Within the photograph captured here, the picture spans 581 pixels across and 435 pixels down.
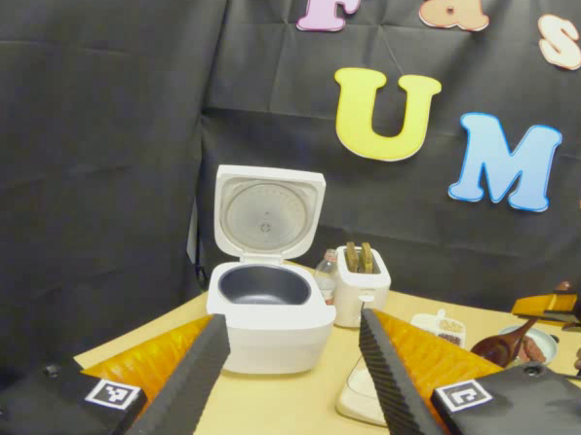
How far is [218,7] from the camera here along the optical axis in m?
1.038

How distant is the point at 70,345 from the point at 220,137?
1.135m

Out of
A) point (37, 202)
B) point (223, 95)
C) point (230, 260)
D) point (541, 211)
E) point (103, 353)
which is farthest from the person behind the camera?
point (230, 260)

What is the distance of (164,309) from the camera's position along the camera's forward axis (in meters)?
1.277

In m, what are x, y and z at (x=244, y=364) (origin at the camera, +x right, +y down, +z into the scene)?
(-0.095, 0.346, 0.569)

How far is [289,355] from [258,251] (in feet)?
1.120

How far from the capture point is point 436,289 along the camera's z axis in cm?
106.6

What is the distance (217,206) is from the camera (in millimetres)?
748

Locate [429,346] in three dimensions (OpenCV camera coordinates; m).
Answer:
(0.055, 0.061, 0.107)

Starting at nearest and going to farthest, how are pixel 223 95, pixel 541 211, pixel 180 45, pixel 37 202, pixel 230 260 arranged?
pixel 37 202 < pixel 541 211 < pixel 180 45 < pixel 223 95 < pixel 230 260

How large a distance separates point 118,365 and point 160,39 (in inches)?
46.27

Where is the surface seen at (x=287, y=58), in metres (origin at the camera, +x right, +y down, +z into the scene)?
(-0.016, -0.684, 1.043)

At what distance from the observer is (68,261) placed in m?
0.818

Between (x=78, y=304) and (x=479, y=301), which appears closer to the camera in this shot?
(x=78, y=304)

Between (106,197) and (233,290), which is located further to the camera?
(106,197)

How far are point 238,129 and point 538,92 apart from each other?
114.7cm

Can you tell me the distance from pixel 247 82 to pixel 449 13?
0.851 m

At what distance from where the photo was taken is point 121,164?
0.931m

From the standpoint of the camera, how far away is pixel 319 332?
0.563 meters

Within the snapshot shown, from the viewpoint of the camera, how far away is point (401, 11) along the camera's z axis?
0.823 meters

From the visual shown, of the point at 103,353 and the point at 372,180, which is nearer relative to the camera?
the point at 103,353

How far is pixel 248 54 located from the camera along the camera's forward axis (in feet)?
3.603

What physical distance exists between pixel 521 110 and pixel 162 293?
160.3cm
